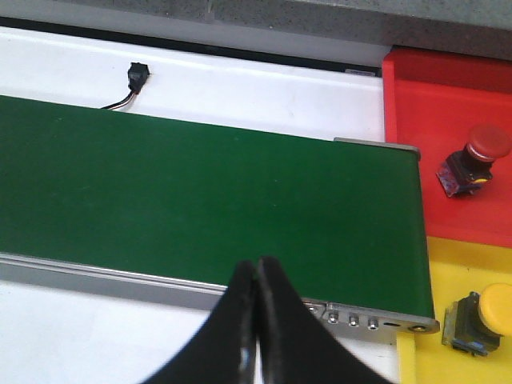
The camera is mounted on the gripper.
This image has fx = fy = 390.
Which is positioned farther from the gripper's fingertips, the yellow tray at pixel (x=462, y=267) or the yellow button at pixel (x=494, y=307)? Return JSON.
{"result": "yellow tray"}

What 3D move in camera directions (left/right, up/down, forward/back) takes the yellow tray at pixel (x=462, y=267) to the position of the red button at pixel (x=490, y=140)? Report lengths in mm. Count right and down and forward as positive. Return JSON.
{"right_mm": 19, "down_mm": -114, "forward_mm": -10}

Is the yellow button at pixel (x=494, y=307) supposed to come closer to the camera or go farther from the camera to get to the red tray at pixel (x=440, y=95)? Return JSON.
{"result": "farther"}

Quick one: in the image, is the red tray at pixel (x=440, y=95) down or up from the yellow tray at pixel (x=462, y=267)? Return JSON.
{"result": "up"}

Tell me: right or left, which way does the red tray at pixel (x=440, y=95) have to move to be centred across the width of the photo? Return JSON.
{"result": "left"}

